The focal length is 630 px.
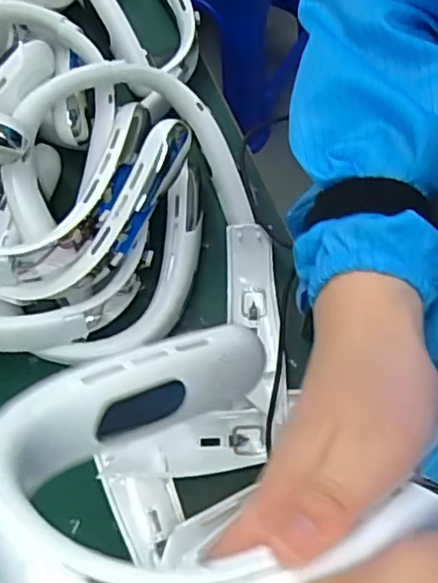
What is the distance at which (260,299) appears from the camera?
591mm

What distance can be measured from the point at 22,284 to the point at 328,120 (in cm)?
31.9

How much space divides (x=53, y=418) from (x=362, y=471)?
163 mm

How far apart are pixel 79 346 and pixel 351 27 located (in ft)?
1.170

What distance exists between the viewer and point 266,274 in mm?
594

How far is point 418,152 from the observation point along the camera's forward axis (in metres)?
0.280

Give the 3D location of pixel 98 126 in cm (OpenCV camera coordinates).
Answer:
(-11.2, -15.7, 58.3)

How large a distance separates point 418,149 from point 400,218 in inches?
1.75

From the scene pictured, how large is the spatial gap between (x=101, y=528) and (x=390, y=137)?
408 mm

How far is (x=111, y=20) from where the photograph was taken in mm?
661

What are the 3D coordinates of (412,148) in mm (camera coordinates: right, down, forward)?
(90, -67, 281)

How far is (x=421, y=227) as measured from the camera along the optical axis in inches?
10.22

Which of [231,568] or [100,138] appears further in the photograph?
[100,138]

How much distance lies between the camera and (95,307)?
53.3 centimetres

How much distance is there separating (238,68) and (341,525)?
1408mm

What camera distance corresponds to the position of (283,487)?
0.219 metres

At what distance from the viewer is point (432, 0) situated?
0.286m

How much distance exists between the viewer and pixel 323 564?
7.98 inches

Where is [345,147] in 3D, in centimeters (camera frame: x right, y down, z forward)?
(6.0, -6.8, 28.6)

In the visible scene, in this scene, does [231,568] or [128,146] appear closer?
[231,568]
